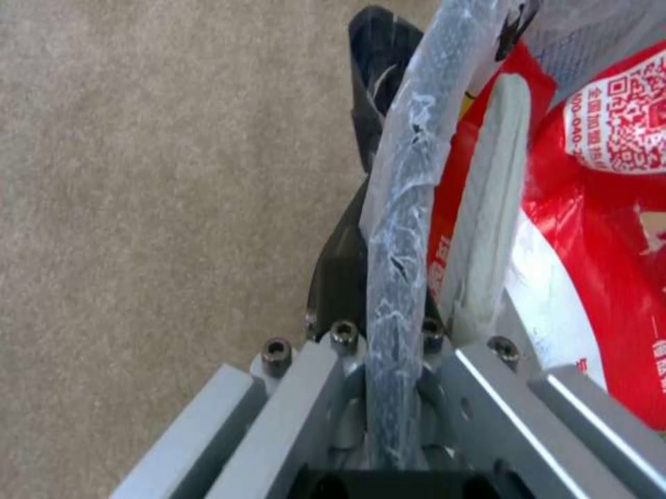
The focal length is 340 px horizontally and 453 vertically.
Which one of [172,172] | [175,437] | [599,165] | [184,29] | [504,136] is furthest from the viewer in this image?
[184,29]

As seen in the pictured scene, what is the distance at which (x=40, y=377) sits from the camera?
0.33 metres

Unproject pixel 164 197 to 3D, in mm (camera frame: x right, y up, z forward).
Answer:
(-201, 49, 403)

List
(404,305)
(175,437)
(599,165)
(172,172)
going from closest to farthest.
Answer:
1. (175,437)
2. (404,305)
3. (599,165)
4. (172,172)

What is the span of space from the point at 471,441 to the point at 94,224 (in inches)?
17.00

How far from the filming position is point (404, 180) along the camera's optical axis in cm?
8.9

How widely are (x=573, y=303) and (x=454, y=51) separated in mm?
112

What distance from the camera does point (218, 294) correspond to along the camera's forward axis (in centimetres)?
38.1

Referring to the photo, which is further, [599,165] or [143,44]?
[143,44]

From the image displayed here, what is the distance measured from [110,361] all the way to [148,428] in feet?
0.22

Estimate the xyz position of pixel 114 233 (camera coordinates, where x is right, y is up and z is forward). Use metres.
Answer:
(-0.247, 0.015, 0.383)

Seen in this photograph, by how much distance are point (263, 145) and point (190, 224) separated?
12.0 centimetres

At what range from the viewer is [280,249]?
1.330ft

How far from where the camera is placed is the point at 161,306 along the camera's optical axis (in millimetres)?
368

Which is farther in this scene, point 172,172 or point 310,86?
point 310,86

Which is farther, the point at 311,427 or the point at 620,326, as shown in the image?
the point at 620,326

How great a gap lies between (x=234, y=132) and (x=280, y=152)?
62mm

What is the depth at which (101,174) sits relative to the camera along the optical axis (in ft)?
1.31

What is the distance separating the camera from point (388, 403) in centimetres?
9.1

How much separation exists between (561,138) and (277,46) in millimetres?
428

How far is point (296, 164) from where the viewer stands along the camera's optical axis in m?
0.44

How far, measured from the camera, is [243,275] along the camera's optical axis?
39.1 centimetres

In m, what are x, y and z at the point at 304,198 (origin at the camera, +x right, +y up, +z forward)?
(-0.036, 0.050, 0.428)
